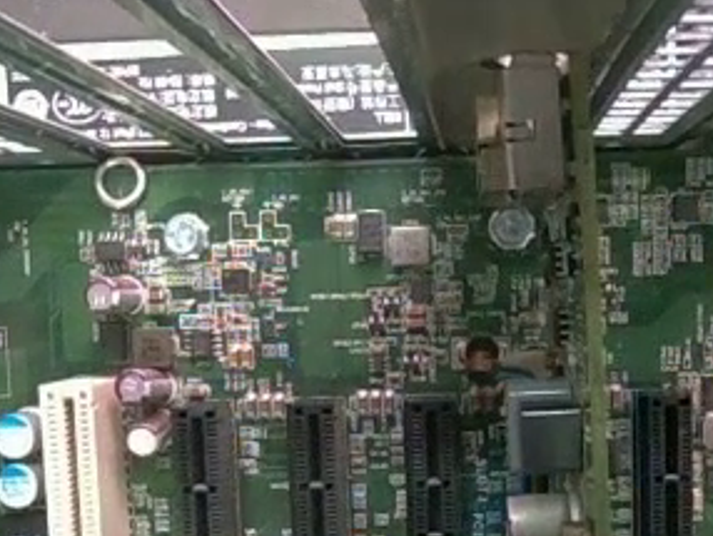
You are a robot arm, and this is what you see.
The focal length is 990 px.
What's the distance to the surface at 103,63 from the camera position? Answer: 4.5 inches.
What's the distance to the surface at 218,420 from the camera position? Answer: 6.9 inches.
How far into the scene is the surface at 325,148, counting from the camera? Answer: 6.9 inches.
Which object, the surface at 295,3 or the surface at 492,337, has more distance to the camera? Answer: The surface at 492,337.
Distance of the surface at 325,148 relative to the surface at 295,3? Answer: 3.2 inches.
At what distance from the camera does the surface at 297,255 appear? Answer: 7.1 inches.
